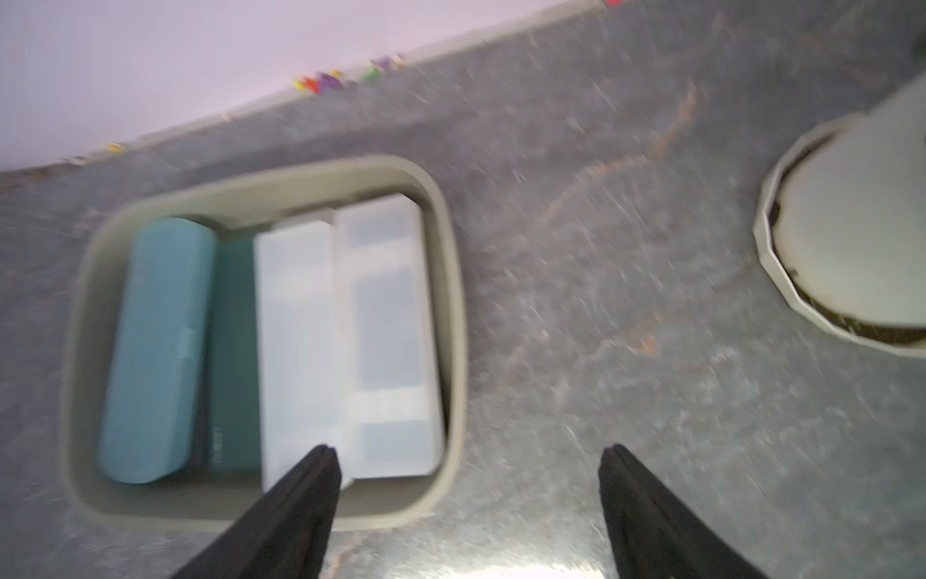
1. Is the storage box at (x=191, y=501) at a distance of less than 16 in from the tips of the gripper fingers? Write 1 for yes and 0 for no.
1
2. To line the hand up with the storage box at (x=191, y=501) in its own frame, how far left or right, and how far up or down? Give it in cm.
left: 22.1, then down: 17.5
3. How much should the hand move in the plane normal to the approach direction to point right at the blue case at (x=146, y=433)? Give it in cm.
left: 26.5, then down: 13.6
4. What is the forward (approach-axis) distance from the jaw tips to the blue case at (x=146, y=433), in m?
0.123
